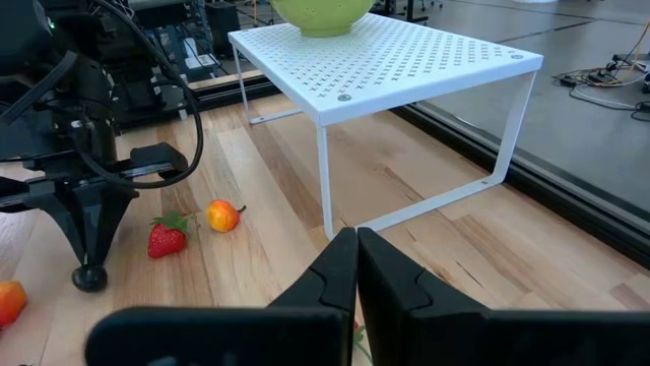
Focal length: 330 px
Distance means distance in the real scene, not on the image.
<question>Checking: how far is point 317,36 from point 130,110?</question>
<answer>35.4 centimetres</answer>
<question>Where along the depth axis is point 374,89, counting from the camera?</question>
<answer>25.0 centimetres</answer>
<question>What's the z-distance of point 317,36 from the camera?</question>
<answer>40.0 centimetres</answer>
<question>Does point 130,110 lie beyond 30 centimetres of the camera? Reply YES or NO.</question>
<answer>YES</answer>
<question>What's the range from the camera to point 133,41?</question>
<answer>47.7 centimetres</answer>
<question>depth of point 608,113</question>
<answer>241.9 centimetres</answer>
